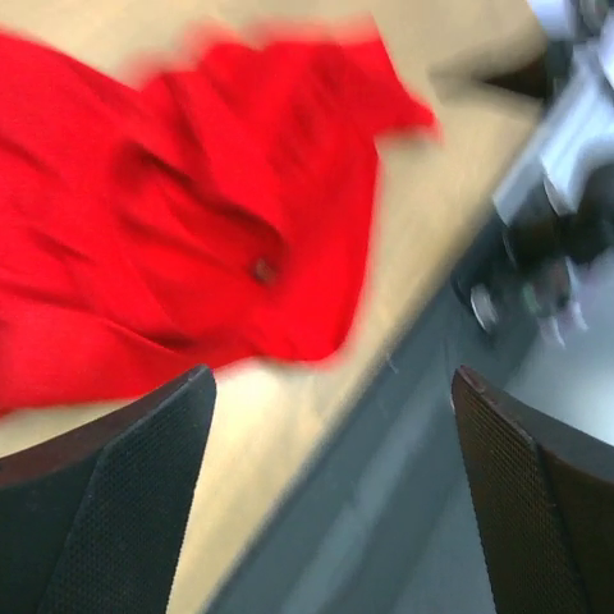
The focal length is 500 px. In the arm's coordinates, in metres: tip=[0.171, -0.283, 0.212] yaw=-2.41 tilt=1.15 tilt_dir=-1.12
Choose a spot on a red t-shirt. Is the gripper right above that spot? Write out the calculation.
Red t-shirt: pixel (136, 236)
Spot straight below the gripper: (176, 395)
Error right in the picture ~ -0.035 m
Error up in the picture ~ 0.089 m
Picture right, in the arm's axes = (cos(yaw), sin(yaw)) = (cos(-2.41), sin(-2.41)) = (-0.744, -0.668)
Picture up, in the arm's axes = (-sin(yaw), cos(yaw)) = (0.668, -0.744)
Move = error right * picture right + error up * picture up = -0.035 * (-0.744, -0.668) + 0.089 * (0.668, -0.744) = (0.085, -0.043) m
Goal = tip + move = (0.171, -0.283) + (0.085, -0.043) = (0.256, -0.326) m
Length of the move = sqrt(0.085**2 + (-0.043)**2) = 0.095 m
Lined up (within 0.02 m)? 0.095 >= 0.02, so no
